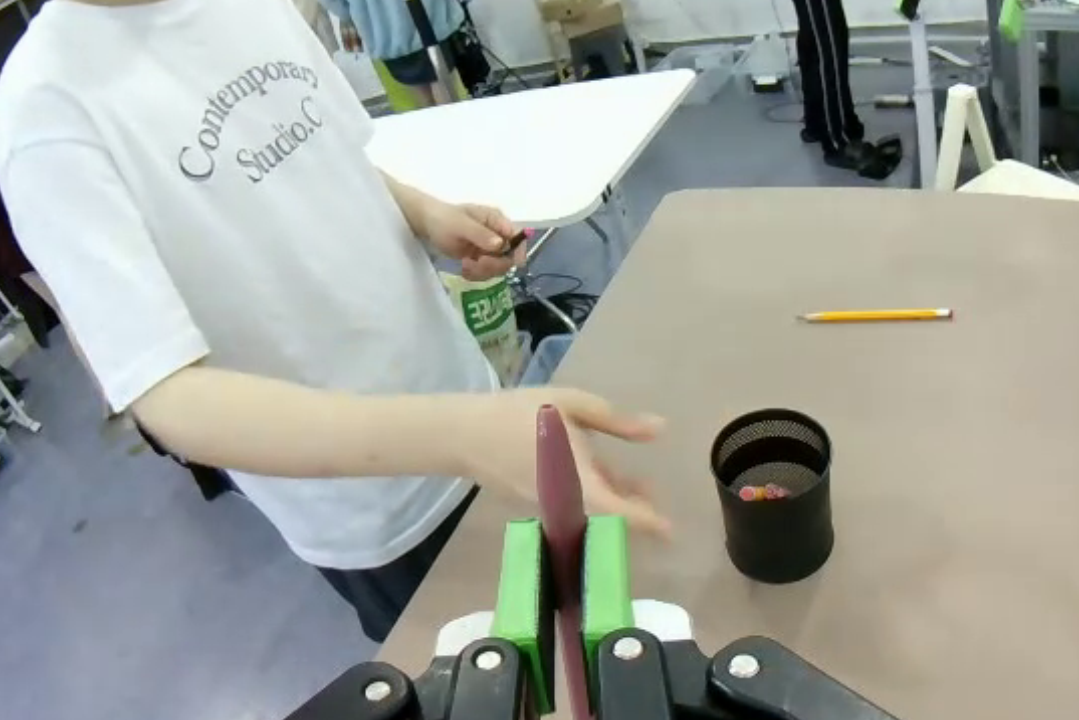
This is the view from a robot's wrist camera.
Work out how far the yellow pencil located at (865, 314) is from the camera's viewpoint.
The yellow pencil located at (865, 314) sits about 688mm away.

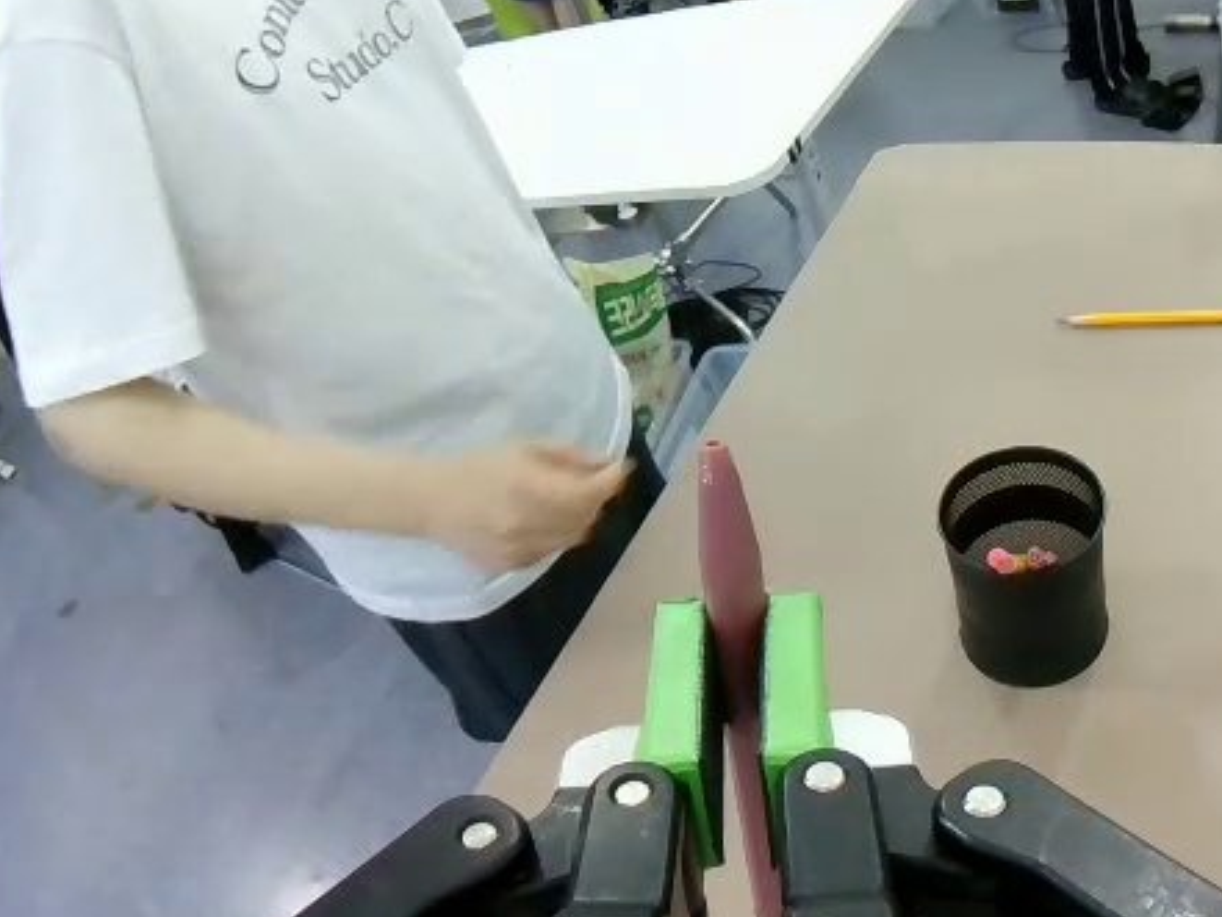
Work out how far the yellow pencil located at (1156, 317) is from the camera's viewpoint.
The yellow pencil located at (1156, 317) sits about 686mm away.

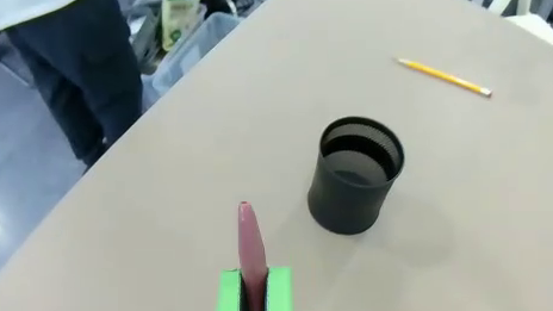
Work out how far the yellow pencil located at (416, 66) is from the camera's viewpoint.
The yellow pencil located at (416, 66) sits about 599mm away.

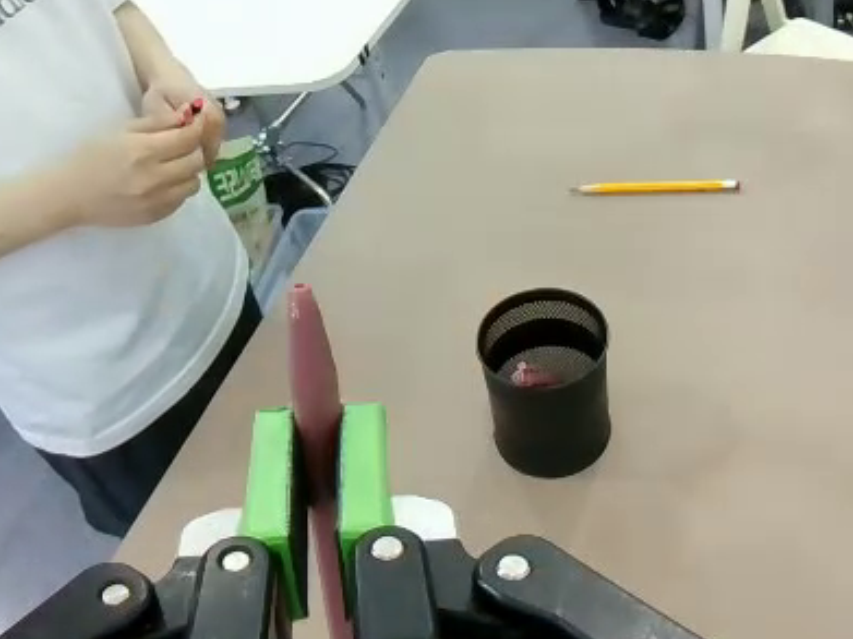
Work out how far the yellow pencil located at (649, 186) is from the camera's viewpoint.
The yellow pencil located at (649, 186) sits about 687mm away.

